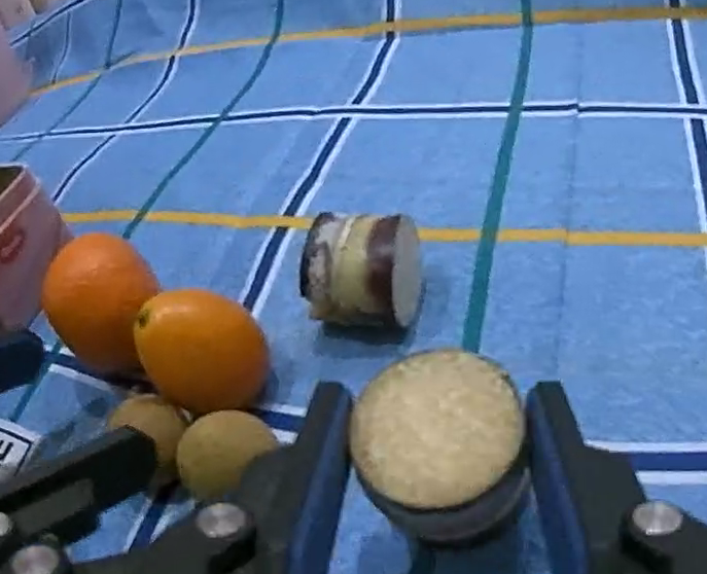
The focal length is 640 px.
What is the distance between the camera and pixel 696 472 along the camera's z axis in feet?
0.416

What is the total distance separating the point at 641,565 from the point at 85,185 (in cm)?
31.4

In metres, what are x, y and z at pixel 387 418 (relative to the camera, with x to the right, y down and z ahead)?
(0.006, 0.024, 0.115)

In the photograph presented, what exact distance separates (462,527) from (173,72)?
36.0cm

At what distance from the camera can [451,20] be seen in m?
0.316

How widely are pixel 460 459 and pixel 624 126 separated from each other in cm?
17.7

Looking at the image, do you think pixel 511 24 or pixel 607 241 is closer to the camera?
pixel 607 241

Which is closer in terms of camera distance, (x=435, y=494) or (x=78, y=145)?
(x=435, y=494)

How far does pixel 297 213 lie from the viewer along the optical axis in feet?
0.789

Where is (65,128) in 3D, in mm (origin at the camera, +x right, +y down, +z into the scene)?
(-199, -103, 387)

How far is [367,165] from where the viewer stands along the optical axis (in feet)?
0.826

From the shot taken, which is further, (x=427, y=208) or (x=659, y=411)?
(x=427, y=208)

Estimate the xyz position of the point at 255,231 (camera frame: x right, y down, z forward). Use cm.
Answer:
(-3.8, -2.1, 24.0)

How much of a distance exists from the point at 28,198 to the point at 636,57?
0.916 feet

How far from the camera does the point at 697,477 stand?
0.413ft

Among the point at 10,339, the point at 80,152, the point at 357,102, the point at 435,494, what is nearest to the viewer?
the point at 435,494

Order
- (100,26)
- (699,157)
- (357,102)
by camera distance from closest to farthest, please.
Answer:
(699,157)
(357,102)
(100,26)

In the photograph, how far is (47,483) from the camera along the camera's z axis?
0.124m

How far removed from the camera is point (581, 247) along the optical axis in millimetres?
189

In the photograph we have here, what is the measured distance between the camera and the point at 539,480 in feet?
0.323

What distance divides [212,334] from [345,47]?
227 mm

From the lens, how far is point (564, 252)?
0.191m
